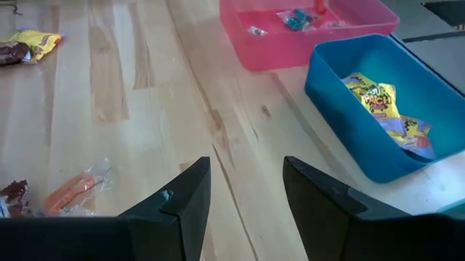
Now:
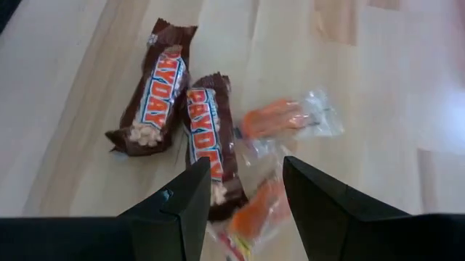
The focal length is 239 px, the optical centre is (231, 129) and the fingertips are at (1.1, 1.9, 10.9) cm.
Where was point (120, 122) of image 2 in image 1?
out of view
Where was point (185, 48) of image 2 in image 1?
out of view
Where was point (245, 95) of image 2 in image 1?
[47, 185]
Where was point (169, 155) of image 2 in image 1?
out of view
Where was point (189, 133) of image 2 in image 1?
out of view
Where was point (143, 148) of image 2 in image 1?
out of view
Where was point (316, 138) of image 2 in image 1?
[104, 191]
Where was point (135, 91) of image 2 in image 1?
out of view
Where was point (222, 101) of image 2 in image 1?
[16, 200]
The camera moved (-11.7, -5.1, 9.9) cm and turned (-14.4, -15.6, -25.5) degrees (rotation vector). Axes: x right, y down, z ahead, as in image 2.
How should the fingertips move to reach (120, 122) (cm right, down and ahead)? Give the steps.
Same point in image 1: out of view, so can't triangulate
Depth by eye ≈ 14.3 cm
Right of the camera = (x - centre x) · depth / focal length = (120 - 231) · 14.3 / 239 = -6.6 cm
Down from the camera = (y - centre y) · depth / focal length = (122 - 129) · 14.3 / 239 = -0.4 cm
From the fingertips = (right, down, depth) - fingertips = (-6.6, -0.4, 14.3) - (1.1, 1.9, 10.9) = (-7.7, -2.3, 3.4) cm
Would the fingertips close on that exact spot? no
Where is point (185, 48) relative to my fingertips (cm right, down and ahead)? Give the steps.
Same point in image 1: out of view, so can't triangulate
Depth by eye ≈ 15.8 cm
Right of the camera = (x - centre x) · depth / focal length = (185 - 231) · 15.8 / 239 = -3.0 cm
Down from the camera = (y - centre y) · depth / focal length = (48 - 129) · 15.8 / 239 = -5.4 cm
From the fingertips = (right, down, depth) - fingertips = (-3.0, -5.4, 15.8) - (1.1, 1.9, 10.9) = (-4.1, -7.3, 4.9) cm
Would the fingertips close on that exact spot? no
